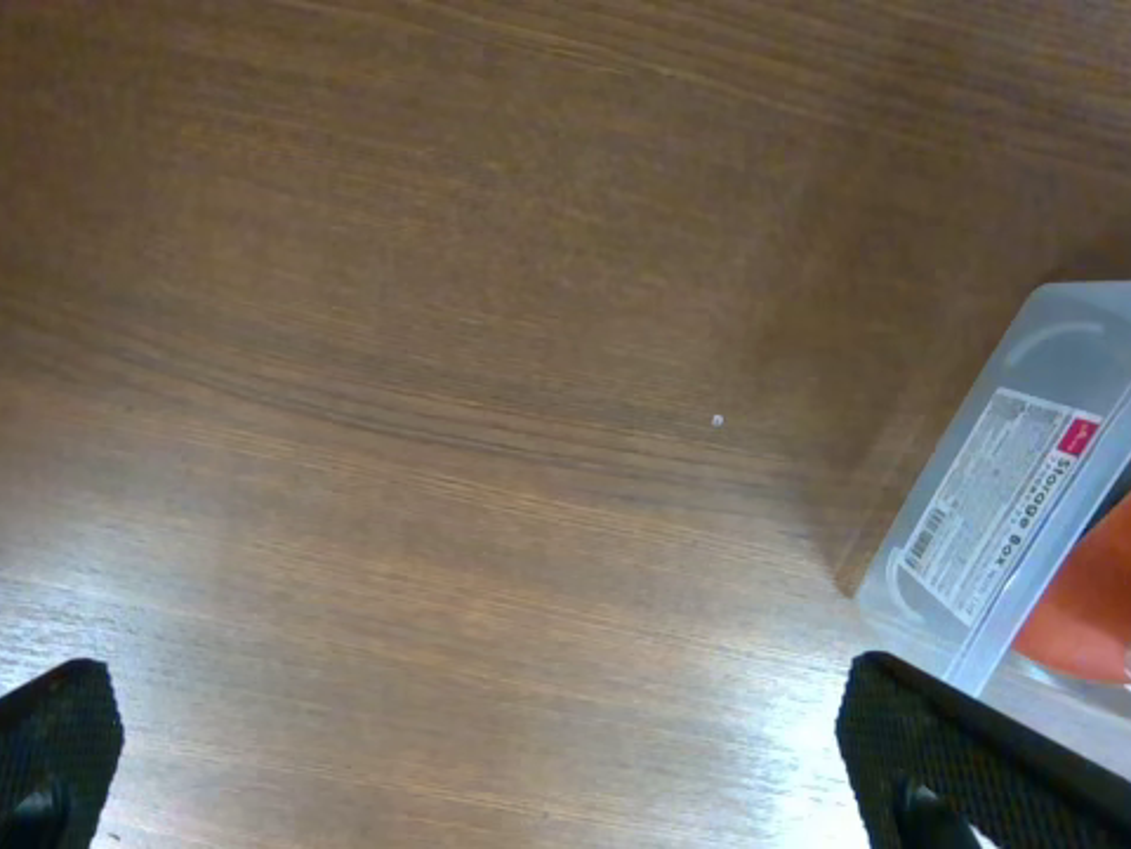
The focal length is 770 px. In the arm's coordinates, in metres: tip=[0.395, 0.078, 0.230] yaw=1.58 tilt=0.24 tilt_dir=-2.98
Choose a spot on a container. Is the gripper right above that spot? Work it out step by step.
Container: pixel (1103, 392)
Where the gripper would land: (505, 385)
Offset right in the picture ≈ 0.196 m
Offset up in the picture ≈ 0.012 m
Picture right, in the arm's axes = (cos(yaw), sin(yaw)) = (cos(1.58), sin(1.58)) = (-0.009, 1.000)
Picture up, in the arm's axes = (-sin(yaw), cos(yaw)) = (-1.000, -0.009)
Move = offset right × picture right + offset up × picture up = 0.196 × (-0.009, 1.000) + 0.012 × (-1.000, -0.009) = (-0.014, 0.196) m
Goal = tip + move = (0.395, 0.078) + (-0.014, 0.196) = (0.381, 0.274) m
Distance to move = √((-0.014)² + 0.196²) = 0.196 m
Lined up (within 0.02 m)? 0.196 ≥ 0.02, so no
